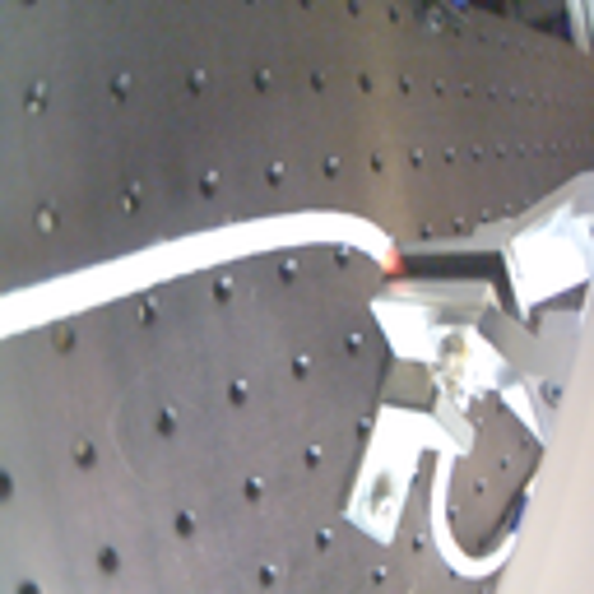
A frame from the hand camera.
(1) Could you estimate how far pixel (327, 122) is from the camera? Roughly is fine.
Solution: 18 centimeters
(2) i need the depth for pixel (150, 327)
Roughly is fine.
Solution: 14 centimeters
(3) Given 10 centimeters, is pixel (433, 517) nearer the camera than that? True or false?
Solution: False
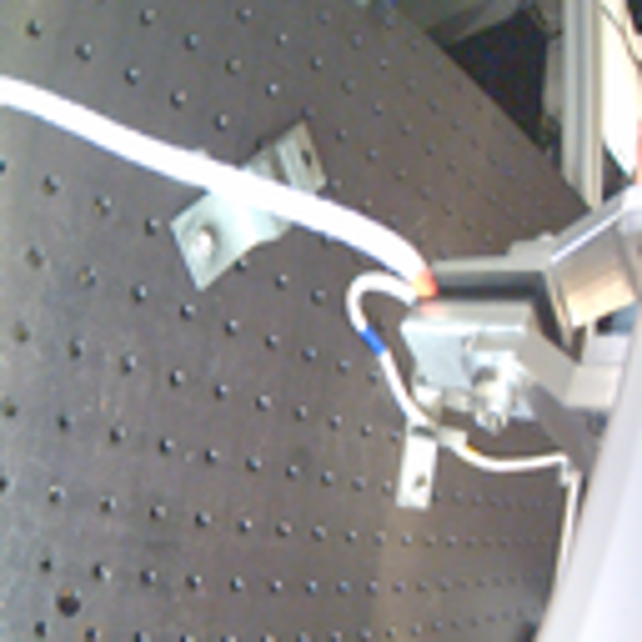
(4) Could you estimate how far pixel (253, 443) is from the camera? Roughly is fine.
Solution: 27 centimeters
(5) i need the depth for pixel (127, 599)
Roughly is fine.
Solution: 23 centimeters
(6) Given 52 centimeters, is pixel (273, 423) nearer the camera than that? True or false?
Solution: True
